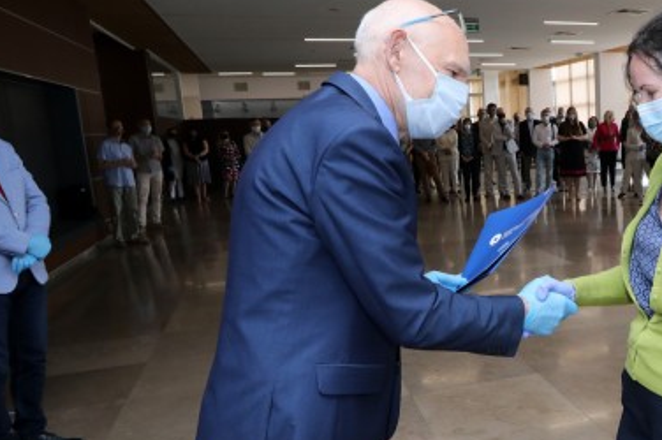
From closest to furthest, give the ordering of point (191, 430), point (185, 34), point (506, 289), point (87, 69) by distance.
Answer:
1. point (191, 430)
2. point (506, 289)
3. point (87, 69)
4. point (185, 34)

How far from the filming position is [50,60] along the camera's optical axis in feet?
26.0

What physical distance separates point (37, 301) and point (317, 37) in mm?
11900

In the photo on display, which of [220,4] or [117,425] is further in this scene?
[220,4]

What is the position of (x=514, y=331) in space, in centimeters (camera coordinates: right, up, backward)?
(31, -19, -103)

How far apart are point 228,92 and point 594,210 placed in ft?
51.1

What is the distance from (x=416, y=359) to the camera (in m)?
3.80

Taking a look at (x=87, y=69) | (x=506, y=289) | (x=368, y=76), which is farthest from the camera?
(x=87, y=69)

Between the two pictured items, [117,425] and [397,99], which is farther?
[117,425]

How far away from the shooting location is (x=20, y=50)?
23.1ft

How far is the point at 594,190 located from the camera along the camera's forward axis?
11724 mm

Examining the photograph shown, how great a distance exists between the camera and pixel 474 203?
11052 mm

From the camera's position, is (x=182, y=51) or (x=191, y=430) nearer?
(x=191, y=430)

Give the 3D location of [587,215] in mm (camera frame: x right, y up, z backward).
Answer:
(3621, 67, -8757)

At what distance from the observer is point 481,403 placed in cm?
308

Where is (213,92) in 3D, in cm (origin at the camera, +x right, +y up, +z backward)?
(-383, 422, -2228)

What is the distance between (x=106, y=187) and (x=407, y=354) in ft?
21.3

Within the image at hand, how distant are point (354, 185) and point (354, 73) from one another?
0.95ft

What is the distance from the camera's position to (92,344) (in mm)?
4637

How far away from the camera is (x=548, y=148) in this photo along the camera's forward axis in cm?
1095

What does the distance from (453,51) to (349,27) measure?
12.0 m

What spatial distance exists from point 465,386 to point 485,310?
2461 mm

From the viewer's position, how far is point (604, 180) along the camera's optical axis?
36.0 ft
